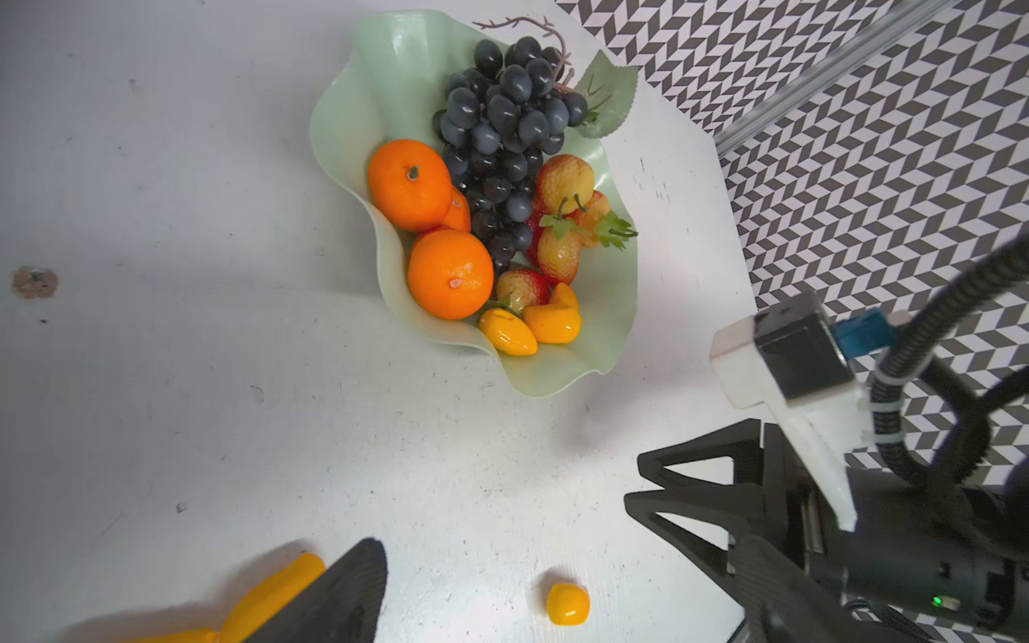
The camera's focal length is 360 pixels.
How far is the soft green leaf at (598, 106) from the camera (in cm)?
24.6
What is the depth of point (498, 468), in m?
0.24
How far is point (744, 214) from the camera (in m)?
0.74
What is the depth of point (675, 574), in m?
0.34
